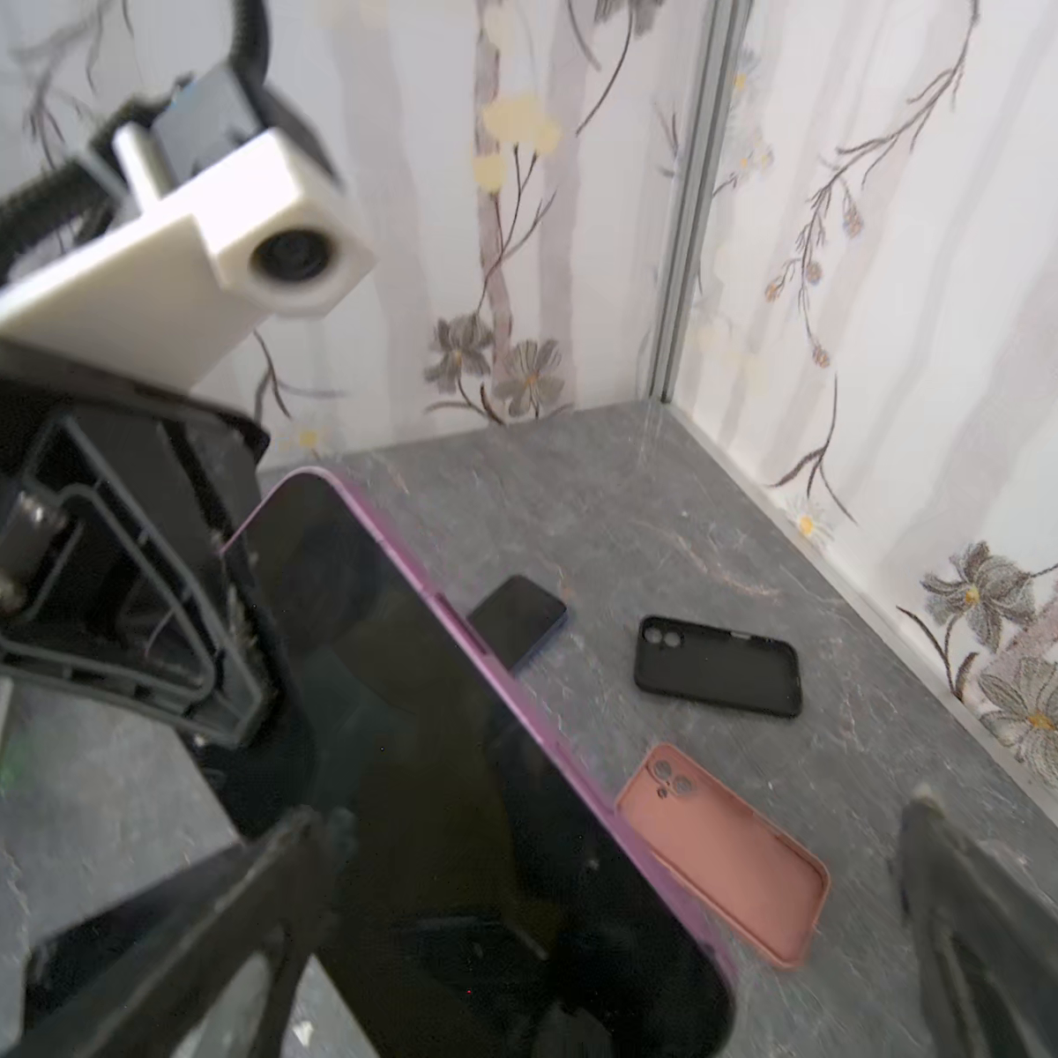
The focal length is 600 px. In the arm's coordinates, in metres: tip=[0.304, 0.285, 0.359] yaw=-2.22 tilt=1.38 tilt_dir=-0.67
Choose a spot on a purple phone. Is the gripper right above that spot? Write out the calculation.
Purple phone: at (517, 935)
Where the gripper would land: (581, 946)
Offset right in the picture ≈ -0.013 m
Offset up in the picture ≈ 0.004 m
Picture right, in the arm's axes = (cos(yaw), sin(yaw)) = (cos(-2.22), sin(-2.22)) = (-0.605, -0.797)
Picture up, in the arm's axes = (-sin(yaw), cos(yaw)) = (0.797, -0.605)
Move = offset right · picture right + offset up · picture up = -0.013 · (-0.605, -0.797) + 0.004 · (0.797, -0.605) = (0.011, 0.008) m
New position = tip + move = (0.304, 0.285) + (0.011, 0.008) = (0.315, 0.293) m
Length of the move = √(0.011² + 0.008²) = 0.014 m
Lined up (within 0.02 m)? 0.014 < 0.02, so yes
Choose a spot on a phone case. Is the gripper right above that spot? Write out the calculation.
Phone case: at (764, 883)
Where the gripper would land: (581, 946)
Offset right in the picture ≈ 0.147 m
Offset up in the picture ≈ 0.132 m
Picture right, in the arm's axes = (cos(yaw), sin(yaw)) = (cos(-2.22), sin(-2.22)) = (-0.605, -0.797)
Picture up, in the arm's axes = (-sin(yaw), cos(yaw)) = (0.797, -0.605)
Move = offset right · picture right + offset up · picture up = 0.147 · (-0.605, -0.797) + 0.132 · (0.797, -0.605) = (0.016, -0.197) m
New position = tip + move = (0.304, 0.285) + (0.016, -0.197) = (0.320, 0.088) m
Length of the move = √(0.016² + (-0.197)²) = 0.198 m
Lined up (within 0.02 m)? 0.198 ≥ 0.02, so no
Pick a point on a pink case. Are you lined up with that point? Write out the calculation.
Pink case: at (529, 714)
Where the gripper would land: (581, 946)
Offset right in the picture ≈ -0.014 m
Offset up in the picture ≈ 0.032 m
Picture right, in the arm's axes = (cos(yaw), sin(yaw)) = (cos(-2.22), sin(-2.22)) = (-0.605, -0.797)
Picture up, in the arm's axes = (-sin(yaw), cos(yaw)) = (0.797, -0.605)
Move = offset right · picture right + offset up · picture up = -0.014 · (-0.605, -0.797) + 0.032 · (0.797, -0.605) = (0.034, -0.008) m
New position = tip + move = (0.304, 0.285) + (0.034, -0.008) = (0.338, 0.277) m
Length of the move = √(0.034² + (-0.008)²) = 0.035 m
Lined up (within 0.02 m)? 0.035 ≥ 0.02, so no
